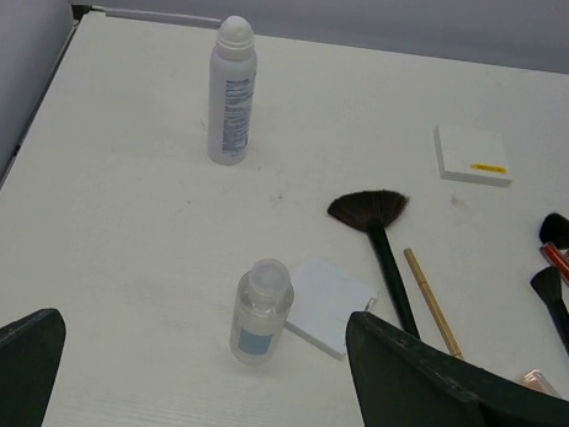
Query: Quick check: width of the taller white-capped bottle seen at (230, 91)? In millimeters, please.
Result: 40 millimeters
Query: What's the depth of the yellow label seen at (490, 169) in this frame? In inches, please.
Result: 20.7 inches
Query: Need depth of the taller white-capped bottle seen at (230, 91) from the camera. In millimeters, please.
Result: 441 millimeters
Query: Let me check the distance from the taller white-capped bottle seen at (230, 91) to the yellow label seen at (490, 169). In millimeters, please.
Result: 304 millimeters
